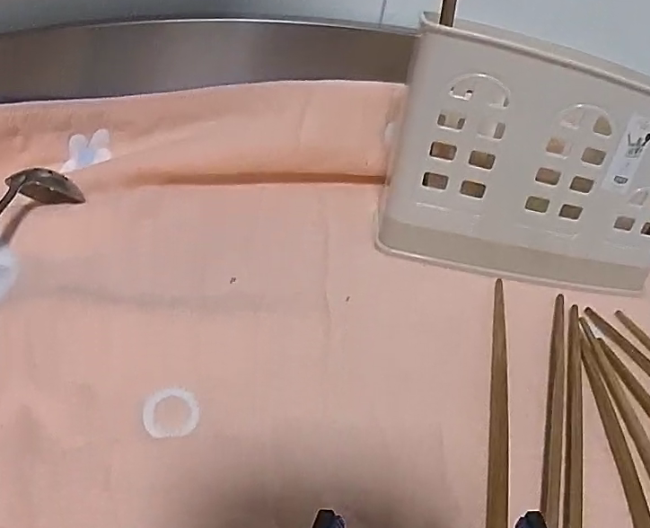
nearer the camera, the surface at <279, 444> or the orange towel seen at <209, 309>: the surface at <279, 444>
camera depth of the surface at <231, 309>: 278 millimetres
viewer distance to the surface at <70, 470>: 191 millimetres
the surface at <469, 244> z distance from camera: 328 millimetres
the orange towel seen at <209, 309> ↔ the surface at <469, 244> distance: 157 millimetres
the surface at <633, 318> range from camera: 318 millimetres
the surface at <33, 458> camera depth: 193 millimetres
